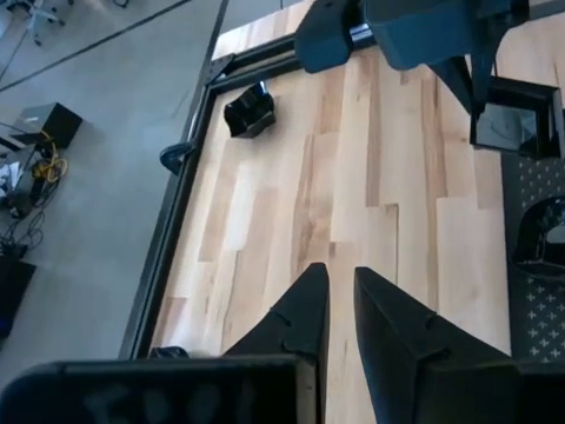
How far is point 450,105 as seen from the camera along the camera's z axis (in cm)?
47.0

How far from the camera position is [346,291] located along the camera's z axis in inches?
17.34

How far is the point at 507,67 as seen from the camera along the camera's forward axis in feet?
1.475

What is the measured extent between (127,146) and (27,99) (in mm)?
2095

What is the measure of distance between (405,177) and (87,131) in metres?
3.077

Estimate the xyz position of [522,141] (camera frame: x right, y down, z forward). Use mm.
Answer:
(166, -48, 251)

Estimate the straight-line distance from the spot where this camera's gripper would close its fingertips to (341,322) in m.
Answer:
0.339

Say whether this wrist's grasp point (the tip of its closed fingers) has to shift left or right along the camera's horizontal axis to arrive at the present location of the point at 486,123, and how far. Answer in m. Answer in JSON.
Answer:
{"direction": "right", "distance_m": 0.126}

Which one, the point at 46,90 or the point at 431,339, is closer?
the point at 431,339

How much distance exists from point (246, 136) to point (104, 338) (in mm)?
1720

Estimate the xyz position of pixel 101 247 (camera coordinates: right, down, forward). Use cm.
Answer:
(-104.3, 20.9, 227.3)

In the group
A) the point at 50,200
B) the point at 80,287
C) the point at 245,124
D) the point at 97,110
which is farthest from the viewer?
the point at 97,110

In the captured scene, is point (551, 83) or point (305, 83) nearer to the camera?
point (551, 83)

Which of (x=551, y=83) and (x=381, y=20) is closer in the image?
(x=381, y=20)

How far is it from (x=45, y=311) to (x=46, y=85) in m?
2.562

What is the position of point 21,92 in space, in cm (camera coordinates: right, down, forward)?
(-266.2, -122.4, 406.6)

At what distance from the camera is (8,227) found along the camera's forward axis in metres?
2.961

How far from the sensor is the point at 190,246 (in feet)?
2.004

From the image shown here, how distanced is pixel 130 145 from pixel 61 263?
85.0cm

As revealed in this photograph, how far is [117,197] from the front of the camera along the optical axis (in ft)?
7.929

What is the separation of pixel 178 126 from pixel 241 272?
2047 millimetres

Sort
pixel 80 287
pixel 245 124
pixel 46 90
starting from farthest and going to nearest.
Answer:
1. pixel 46 90
2. pixel 80 287
3. pixel 245 124

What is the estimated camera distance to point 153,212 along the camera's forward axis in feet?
7.092

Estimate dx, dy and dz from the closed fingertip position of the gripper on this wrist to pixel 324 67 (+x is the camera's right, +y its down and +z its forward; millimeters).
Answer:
(10, -114, 138)

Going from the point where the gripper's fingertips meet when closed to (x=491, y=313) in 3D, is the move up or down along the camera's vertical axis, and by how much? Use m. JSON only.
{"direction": "down", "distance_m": 0.078}

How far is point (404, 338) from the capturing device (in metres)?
0.065

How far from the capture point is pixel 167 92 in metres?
2.642
